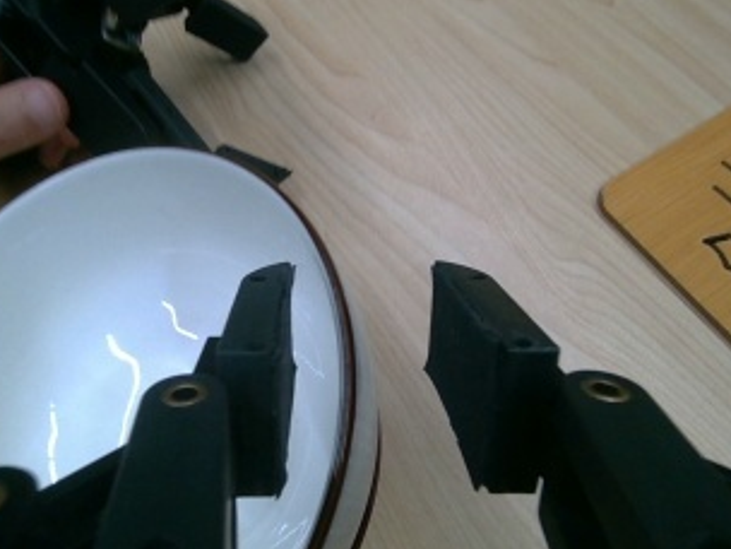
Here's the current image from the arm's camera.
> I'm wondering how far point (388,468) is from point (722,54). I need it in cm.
Around 29.5 centimeters.
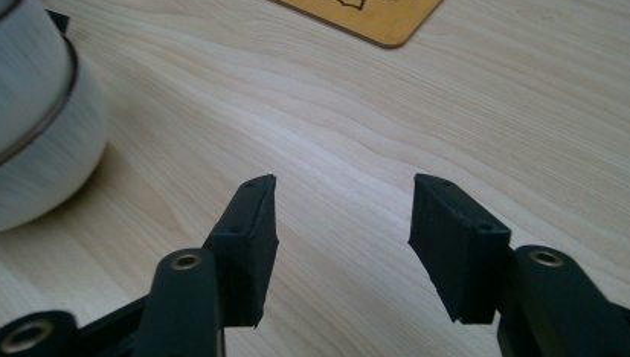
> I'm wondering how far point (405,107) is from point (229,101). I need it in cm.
Around 12.2 centimeters.
